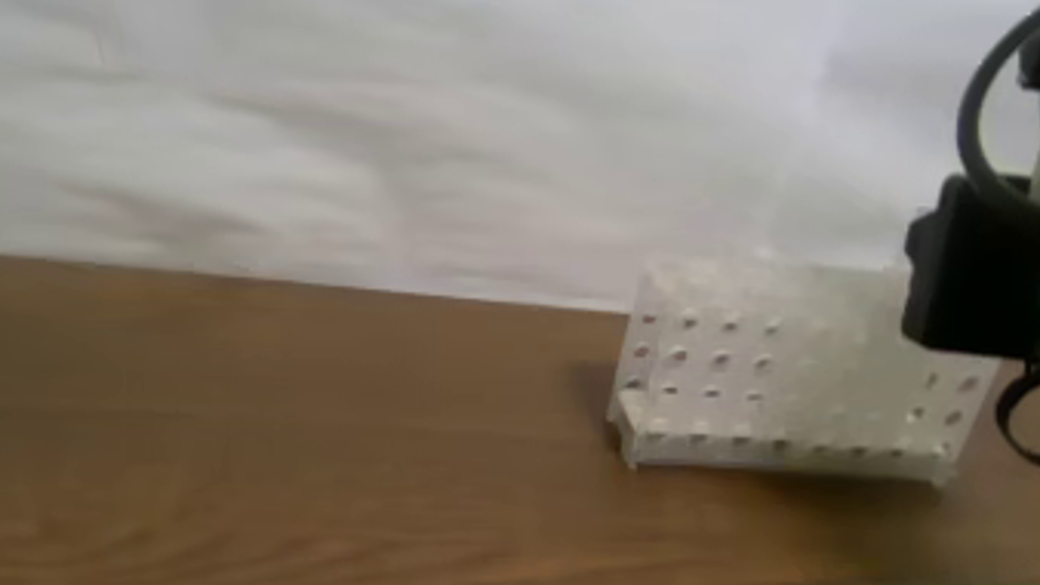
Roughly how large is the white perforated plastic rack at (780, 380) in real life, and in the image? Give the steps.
Physical span ≈ 18.6 cm
Opposite edges: (623, 357), (991, 380)
Span in pixels = √((991 − 623)² + (380 − 357)²) = 369 px
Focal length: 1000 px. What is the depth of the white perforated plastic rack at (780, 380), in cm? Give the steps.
Depth = focal length × physical span ÷ span in pixels = 1000 × 18.6 ÷ 369 = 50.4 cm
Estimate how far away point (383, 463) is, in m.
0.474
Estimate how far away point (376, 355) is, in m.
0.567
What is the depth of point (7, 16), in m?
0.546
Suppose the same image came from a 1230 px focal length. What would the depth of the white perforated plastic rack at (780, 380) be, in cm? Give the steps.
Depth = focal length × physical span ÷ span in pixels = 1230 × 18.6 ÷ 369 = 62.0 cm
